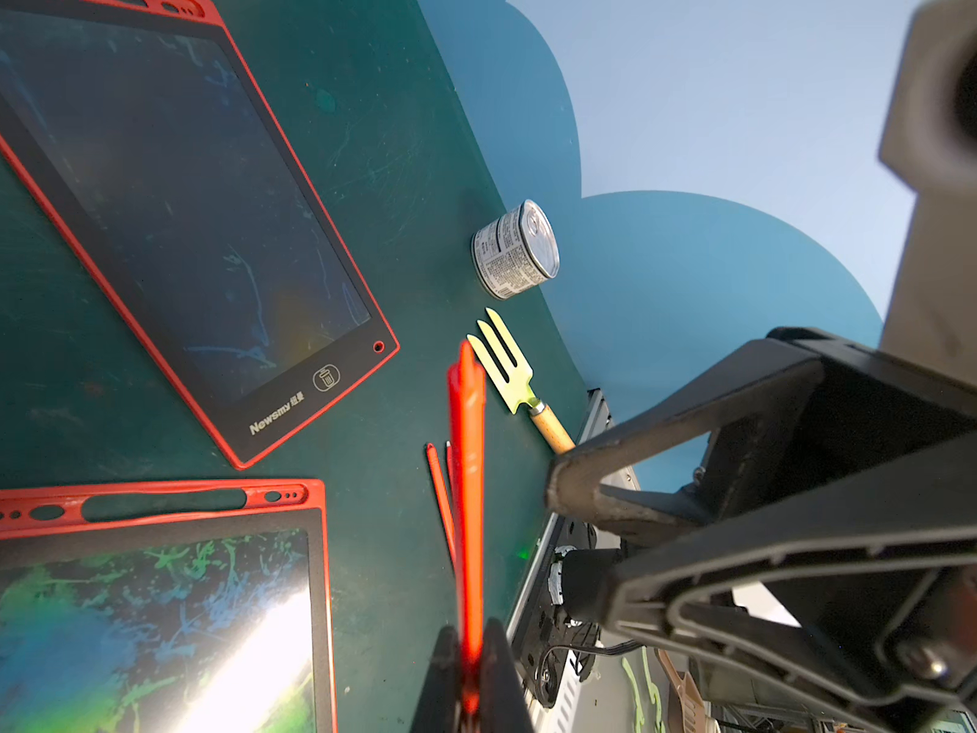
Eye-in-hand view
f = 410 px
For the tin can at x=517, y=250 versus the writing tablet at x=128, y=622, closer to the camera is the writing tablet.
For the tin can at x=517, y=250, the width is 8.9 cm.
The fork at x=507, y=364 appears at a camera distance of 40.9 cm.
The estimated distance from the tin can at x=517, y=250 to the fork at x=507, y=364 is 10.2 cm.
